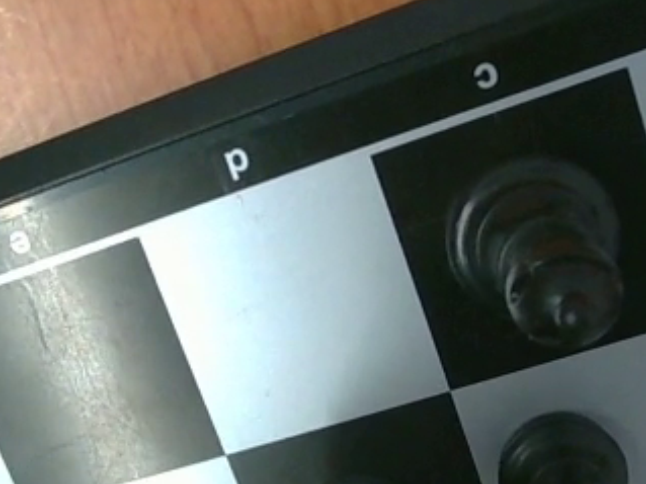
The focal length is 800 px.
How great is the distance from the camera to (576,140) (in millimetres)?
93

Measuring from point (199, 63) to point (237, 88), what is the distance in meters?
0.019

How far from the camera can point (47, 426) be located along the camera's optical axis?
110 millimetres

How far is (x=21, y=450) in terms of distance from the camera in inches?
4.38

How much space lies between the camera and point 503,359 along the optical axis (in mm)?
99

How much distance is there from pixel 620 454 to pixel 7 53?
0.102 metres

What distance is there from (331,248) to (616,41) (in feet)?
0.136

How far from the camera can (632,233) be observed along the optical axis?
0.094 meters

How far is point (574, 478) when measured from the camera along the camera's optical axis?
0.090 m

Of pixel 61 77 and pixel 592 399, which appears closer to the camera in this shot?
pixel 592 399

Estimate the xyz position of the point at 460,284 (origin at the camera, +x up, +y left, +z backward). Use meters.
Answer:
(-0.005, -0.017, -0.095)

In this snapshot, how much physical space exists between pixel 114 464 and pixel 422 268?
5.1 cm

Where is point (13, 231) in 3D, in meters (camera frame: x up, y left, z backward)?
(0.001, 0.041, -0.106)

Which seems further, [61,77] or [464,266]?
[61,77]

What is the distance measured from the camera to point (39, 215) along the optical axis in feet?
0.343

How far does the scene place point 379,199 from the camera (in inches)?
3.84

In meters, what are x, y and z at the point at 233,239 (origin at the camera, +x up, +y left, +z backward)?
(0.000, 0.011, -0.101)

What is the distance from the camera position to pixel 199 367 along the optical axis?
0.105 metres
